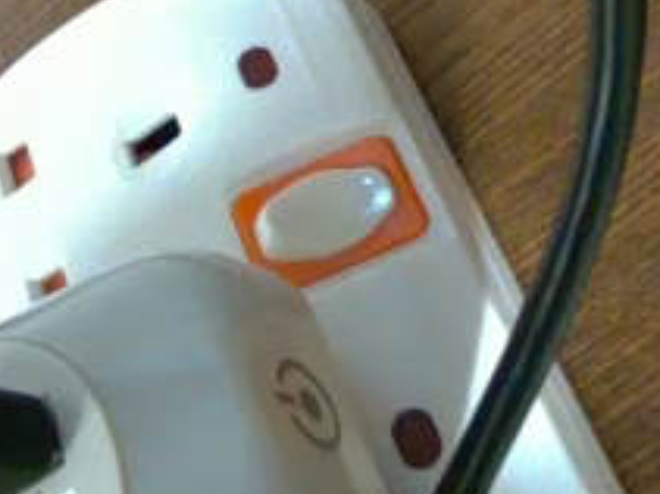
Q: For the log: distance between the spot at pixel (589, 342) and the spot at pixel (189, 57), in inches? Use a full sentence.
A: The spot at pixel (189, 57) lies at a distance from the spot at pixel (589, 342) of about 2.6 inches.
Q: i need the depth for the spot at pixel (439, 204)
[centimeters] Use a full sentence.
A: Seen from the camera, the spot at pixel (439, 204) lies at a depth of 12.3 centimeters.
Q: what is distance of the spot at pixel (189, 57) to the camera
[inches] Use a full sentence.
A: Measured from the camera, the spot at pixel (189, 57) is 5.6 inches away.
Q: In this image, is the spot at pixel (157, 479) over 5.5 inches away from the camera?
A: nope
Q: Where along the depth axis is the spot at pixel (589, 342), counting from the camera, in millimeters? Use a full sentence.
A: From the viewpoint of this photo, the spot at pixel (589, 342) is 129 millimeters away.
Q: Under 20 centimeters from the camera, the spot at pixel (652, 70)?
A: yep
